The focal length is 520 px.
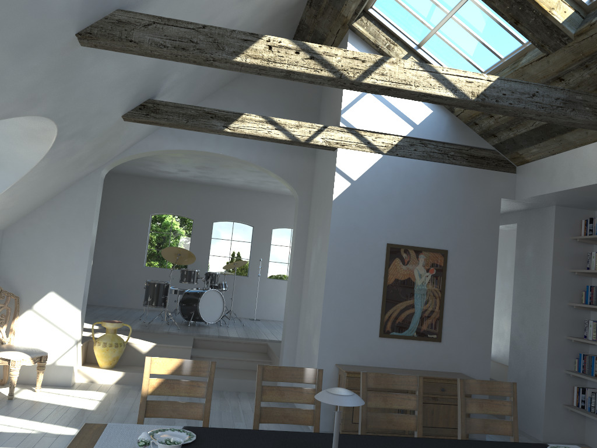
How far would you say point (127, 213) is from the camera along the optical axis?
1155cm

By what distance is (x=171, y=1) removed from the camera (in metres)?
3.94

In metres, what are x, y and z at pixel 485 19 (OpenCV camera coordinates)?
(1.78, -1.95, 4.92)

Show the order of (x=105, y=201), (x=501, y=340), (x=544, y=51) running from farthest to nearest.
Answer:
(x=105, y=201), (x=501, y=340), (x=544, y=51)

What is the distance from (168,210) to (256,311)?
3.05 meters

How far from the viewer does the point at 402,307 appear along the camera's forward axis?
5803 millimetres

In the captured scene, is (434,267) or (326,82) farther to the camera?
(434,267)

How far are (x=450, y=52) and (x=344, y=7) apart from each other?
1254 mm

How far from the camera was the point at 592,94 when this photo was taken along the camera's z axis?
13.7ft

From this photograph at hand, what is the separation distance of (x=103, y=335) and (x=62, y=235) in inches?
56.3

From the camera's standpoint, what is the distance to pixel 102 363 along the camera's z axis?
6.74m

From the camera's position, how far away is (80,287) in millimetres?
6414

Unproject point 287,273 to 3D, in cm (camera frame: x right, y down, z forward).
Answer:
(-27, 117, 1218)

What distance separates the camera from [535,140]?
5.53 m

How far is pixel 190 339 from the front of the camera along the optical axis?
7.90 meters

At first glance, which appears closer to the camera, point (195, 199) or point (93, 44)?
point (93, 44)

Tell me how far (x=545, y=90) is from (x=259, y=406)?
325 cm

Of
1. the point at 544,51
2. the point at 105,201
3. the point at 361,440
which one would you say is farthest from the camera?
the point at 105,201

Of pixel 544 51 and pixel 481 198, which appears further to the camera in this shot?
pixel 481 198

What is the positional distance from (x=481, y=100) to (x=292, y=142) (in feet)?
7.68

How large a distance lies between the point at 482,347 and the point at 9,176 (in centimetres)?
540

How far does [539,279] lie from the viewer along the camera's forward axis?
6378mm

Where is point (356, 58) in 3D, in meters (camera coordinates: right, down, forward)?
(0.43, -1.23, 3.84)
